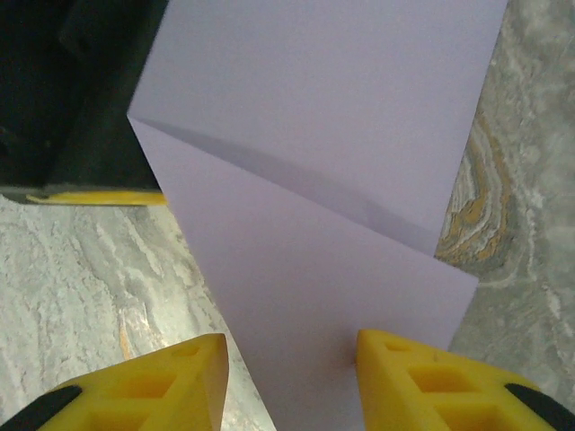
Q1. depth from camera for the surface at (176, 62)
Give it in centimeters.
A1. About 7.5 cm

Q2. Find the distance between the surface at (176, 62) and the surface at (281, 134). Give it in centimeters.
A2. About 3.3 cm

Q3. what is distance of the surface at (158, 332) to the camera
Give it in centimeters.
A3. About 12.6 cm

